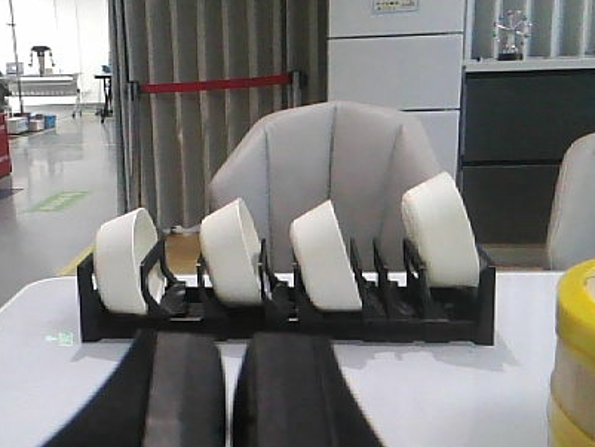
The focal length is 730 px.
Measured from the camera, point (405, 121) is 1.529 m away.
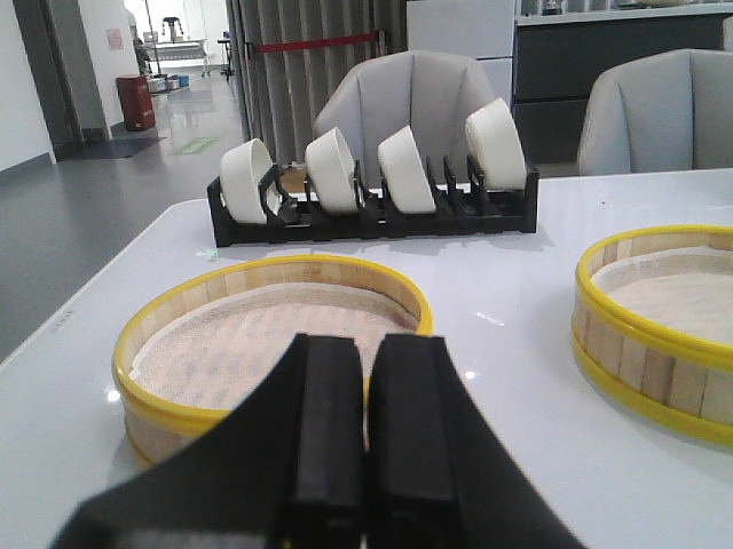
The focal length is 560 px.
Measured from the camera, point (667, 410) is 0.362 m away.
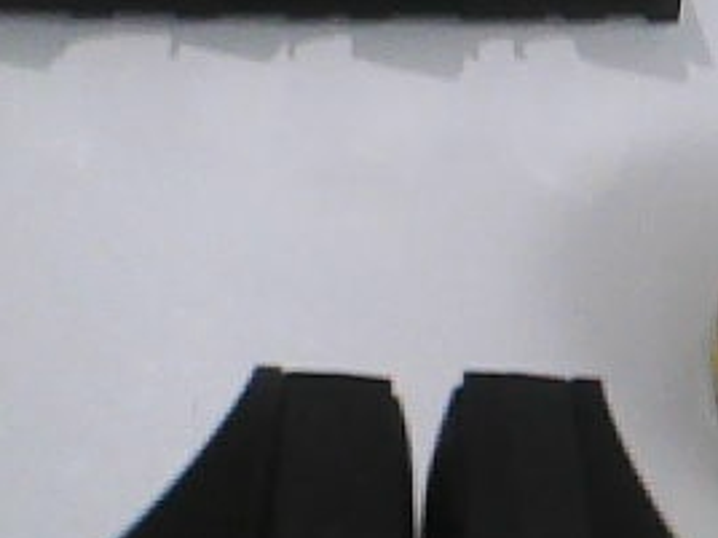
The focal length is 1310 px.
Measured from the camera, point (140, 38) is 0.704 m away.
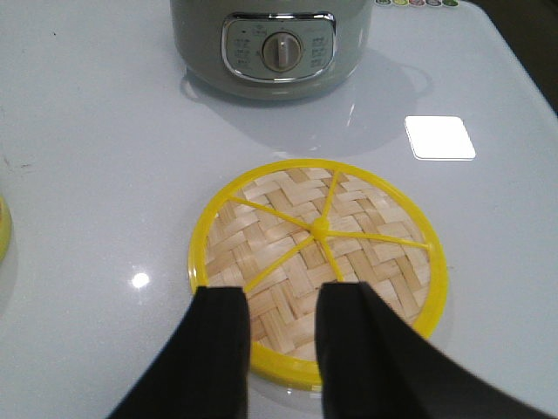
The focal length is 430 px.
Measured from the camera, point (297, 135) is 0.495 m away.
